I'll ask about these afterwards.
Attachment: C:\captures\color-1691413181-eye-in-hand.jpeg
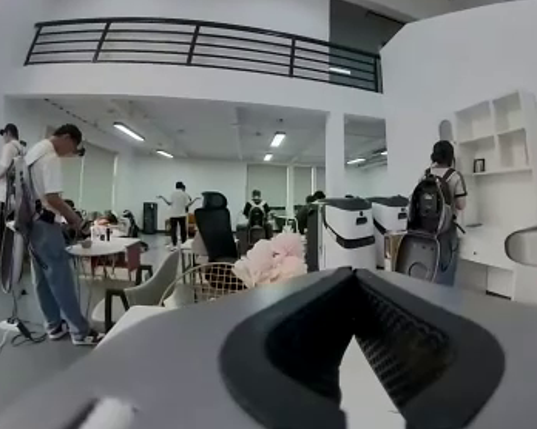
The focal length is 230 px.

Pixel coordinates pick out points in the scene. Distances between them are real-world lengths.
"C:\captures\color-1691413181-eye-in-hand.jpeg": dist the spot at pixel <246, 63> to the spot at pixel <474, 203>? 3.63 m
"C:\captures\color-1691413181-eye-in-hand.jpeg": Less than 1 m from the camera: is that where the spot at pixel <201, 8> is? no
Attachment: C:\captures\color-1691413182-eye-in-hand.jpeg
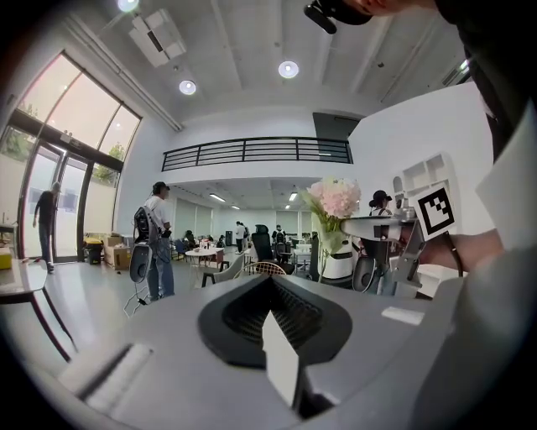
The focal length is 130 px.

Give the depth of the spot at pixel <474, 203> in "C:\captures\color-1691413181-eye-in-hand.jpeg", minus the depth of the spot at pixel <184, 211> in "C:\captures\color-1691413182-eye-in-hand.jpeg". -3.60 m
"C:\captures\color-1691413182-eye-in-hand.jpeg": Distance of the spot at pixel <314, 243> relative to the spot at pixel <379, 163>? 2.22 m
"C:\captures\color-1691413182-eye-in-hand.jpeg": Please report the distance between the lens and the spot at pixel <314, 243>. 2.39 m
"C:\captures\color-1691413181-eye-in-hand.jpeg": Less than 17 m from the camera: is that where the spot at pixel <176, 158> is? yes
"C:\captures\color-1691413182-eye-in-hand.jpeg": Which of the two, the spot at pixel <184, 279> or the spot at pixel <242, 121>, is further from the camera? the spot at pixel <242, 121>
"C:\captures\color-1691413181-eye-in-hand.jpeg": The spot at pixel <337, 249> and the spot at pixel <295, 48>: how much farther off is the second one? 0.80 m
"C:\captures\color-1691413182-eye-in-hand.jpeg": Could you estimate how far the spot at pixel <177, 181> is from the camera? 3.47 m
